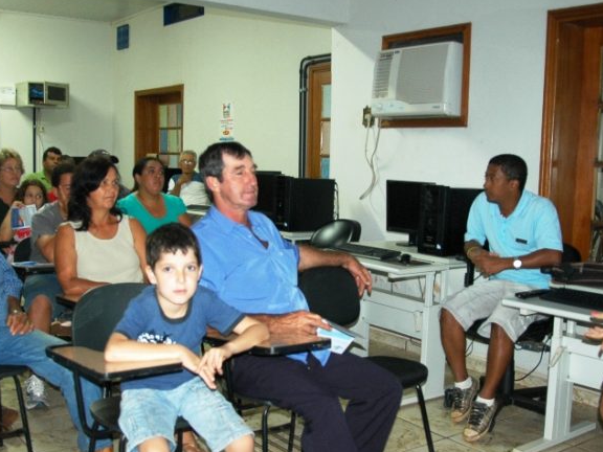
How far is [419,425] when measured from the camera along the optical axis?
11.3 feet

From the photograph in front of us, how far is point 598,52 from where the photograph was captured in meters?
4.00

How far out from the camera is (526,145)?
4069 mm

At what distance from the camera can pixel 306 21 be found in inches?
205

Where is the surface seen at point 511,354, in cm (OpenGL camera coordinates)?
(102, -63, -341)

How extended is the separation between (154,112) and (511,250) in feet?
22.1

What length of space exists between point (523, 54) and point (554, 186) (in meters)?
0.78

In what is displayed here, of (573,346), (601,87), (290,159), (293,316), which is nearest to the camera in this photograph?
(293,316)

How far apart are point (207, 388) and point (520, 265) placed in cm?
184

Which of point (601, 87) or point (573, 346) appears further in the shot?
point (601, 87)

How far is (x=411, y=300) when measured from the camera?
153 inches

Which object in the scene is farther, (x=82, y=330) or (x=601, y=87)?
(x=601, y=87)

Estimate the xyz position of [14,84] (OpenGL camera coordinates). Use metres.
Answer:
(-3.84, 1.89, -9.32)

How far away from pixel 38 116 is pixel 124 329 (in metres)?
8.31

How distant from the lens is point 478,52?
4.31 meters

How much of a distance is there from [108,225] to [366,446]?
161cm

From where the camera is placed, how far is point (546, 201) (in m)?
3.56

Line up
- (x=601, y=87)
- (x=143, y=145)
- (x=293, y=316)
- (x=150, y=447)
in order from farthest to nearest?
(x=143, y=145) > (x=601, y=87) > (x=293, y=316) > (x=150, y=447)

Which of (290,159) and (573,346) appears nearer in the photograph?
(573,346)

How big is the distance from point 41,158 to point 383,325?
23.3ft

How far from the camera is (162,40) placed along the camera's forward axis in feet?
28.5

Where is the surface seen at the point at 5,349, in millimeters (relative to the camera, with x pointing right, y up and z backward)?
(-1164, -488, -2719)

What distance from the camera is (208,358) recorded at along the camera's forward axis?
197 cm
